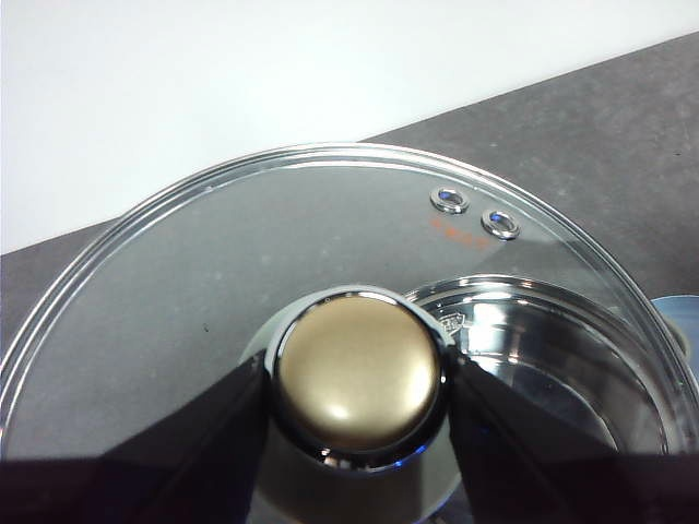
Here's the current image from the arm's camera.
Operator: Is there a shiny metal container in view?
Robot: Yes, there is
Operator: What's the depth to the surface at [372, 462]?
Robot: 0.103 m
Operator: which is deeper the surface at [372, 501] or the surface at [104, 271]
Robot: the surface at [104, 271]
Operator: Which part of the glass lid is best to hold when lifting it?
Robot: The knob in its center
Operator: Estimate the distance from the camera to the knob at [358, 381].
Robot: 0.108 m
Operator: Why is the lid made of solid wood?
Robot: It isn't; it's clear glass
